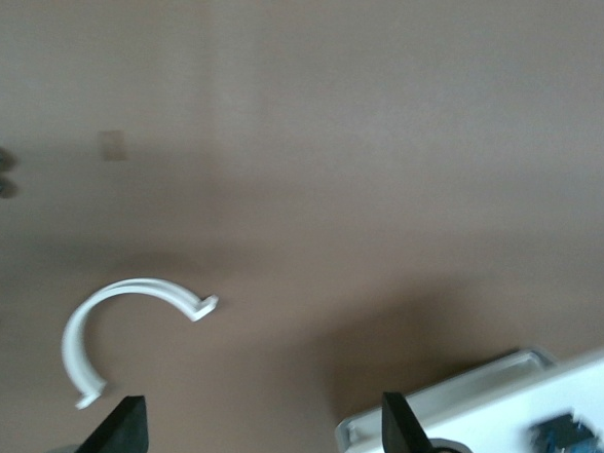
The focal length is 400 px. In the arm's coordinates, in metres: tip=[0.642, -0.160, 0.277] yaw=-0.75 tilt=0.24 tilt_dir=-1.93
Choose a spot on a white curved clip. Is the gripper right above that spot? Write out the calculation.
White curved clip: at (86, 379)
Where the gripper would land: (257, 228)
Offset right in the picture ≈ -0.202 m
Offset up in the picture ≈ -0.161 m
Picture right, in the arm's axes = (cos(yaw), sin(yaw)) = (cos(-0.75), sin(-0.75)) = (0.732, -0.682)
Picture up, in the arm's axes = (-sin(yaw), cos(yaw)) = (0.682, 0.732)
Move = offset right × picture right + offset up × picture up = -0.202 × (0.732, -0.682) + (-0.161) × (0.682, 0.732) = (-0.258, 0.020) m
New position = tip + move = (0.642, -0.160) + (-0.258, 0.020) = (0.384, -0.140) m
Distance to move = √((-0.258)² + 0.020²) = 0.259 m
Lined up (within 0.02 m)? 0.259 ≥ 0.02, so no
